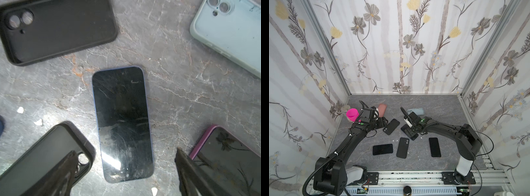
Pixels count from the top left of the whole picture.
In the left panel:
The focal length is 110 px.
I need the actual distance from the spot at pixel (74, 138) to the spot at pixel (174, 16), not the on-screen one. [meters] 0.214 m
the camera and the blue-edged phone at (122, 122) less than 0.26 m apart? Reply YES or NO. YES
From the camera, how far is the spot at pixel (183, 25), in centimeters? 16.2 cm
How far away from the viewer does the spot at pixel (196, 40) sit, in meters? 0.164 m
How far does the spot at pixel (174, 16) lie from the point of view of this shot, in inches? 6.3 in
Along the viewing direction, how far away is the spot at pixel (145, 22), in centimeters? 15.7 cm
